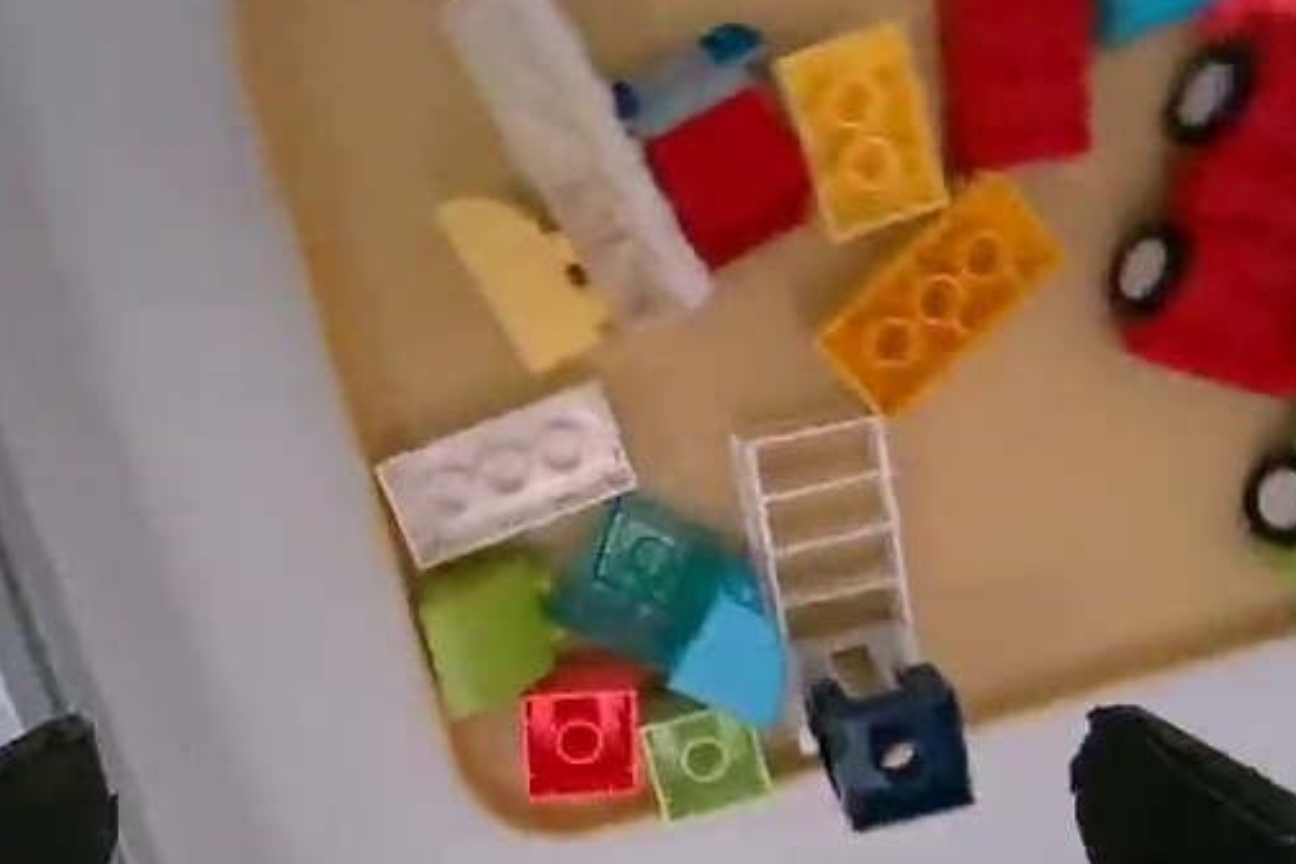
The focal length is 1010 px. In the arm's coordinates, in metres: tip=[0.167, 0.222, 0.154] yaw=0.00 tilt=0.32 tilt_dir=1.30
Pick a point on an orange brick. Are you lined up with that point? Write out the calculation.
Orange brick: pixel (945, 291)
Going straight down, the gripper lands at: (536, 429)
Error right in the picture ≈ 0.109 m
Error up in the picture ≈ 0.037 m
Picture right, in the arm's axes = (cos(yaw), sin(yaw)) = (cos(0.00), sin(0.00)) = (1.000, 0.000)
Picture up, in the arm's axes = (-sin(yaw), cos(yaw)) = (0.000, 1.000)
Move = error right × picture right + error up × picture up = 0.109 × (1.000, 0.000) + 0.037 × (0.000, 1.000) = (0.109, 0.037) m
New position = tip + move = (0.167, 0.222) + (0.109, 0.037) = (0.276, 0.259) m
Distance to move = √(0.109² + 0.037²) = 0.115 m
Lined up (within 0.02 m)? 0.115 ≥ 0.02, so no
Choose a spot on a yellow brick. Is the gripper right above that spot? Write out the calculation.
Yellow brick: pixel (860, 132)
Going straight down, the gripper lands at: (536, 429)
Error right in the picture ≈ 0.082 m
Error up in the picture ≈ 0.077 m
Picture right, in the arm's axes = (cos(yaw), sin(yaw)) = (cos(0.00), sin(0.00)) = (1.000, 0.000)
Picture up, in the arm's axes = (-sin(yaw), cos(yaw)) = (0.000, 1.000)
Move = error right × picture right + error up × picture up = 0.082 × (1.000, 0.000) + 0.077 × (0.000, 1.000) = (0.082, 0.077) m
New position = tip + move = (0.167, 0.222) + (0.082, 0.077) = (0.249, 0.299) m
Distance to move = √(0.082² + 0.077²) = 0.112 m
Lined up (within 0.02 m)? 0.112 ≥ 0.02, so no
